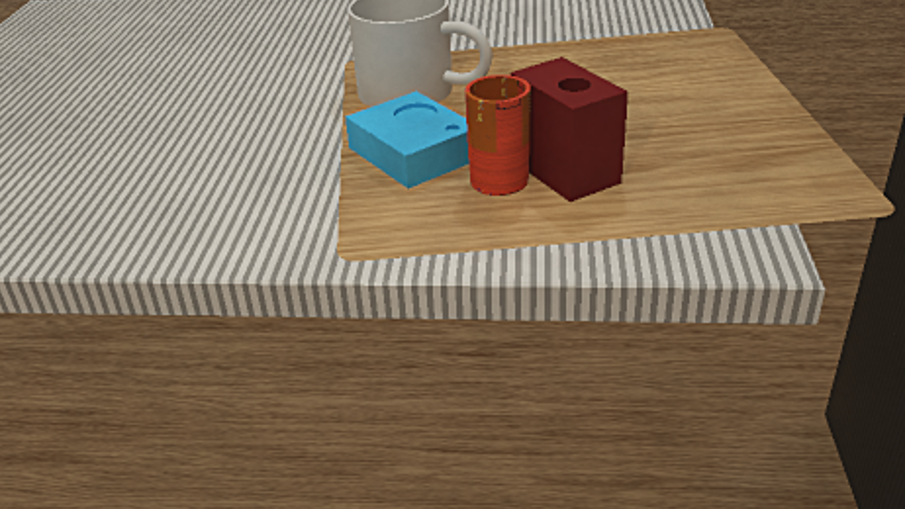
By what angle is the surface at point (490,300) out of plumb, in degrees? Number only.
0
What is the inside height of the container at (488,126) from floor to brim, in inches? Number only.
3
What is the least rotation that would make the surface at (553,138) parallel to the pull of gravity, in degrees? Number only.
0
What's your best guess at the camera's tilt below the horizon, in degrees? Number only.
35
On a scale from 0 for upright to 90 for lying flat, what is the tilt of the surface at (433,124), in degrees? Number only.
84
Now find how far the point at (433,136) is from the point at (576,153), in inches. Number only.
4
